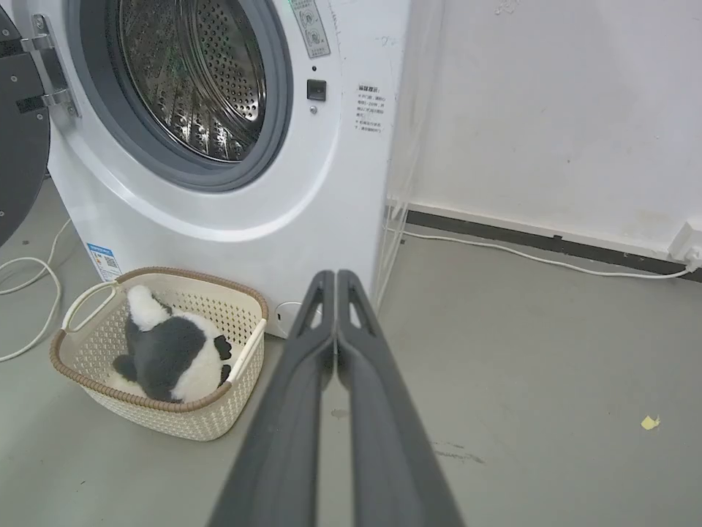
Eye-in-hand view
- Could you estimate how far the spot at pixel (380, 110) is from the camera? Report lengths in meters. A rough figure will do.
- It's 0.38 m away.
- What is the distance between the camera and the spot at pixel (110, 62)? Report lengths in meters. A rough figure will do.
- Around 0.51 m.
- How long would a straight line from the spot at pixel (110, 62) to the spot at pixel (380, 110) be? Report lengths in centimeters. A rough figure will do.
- I get 44 cm.
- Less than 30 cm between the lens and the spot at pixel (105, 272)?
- No
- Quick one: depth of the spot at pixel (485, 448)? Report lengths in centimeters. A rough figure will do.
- Somewhere near 60 cm.
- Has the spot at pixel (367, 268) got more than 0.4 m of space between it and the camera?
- Yes
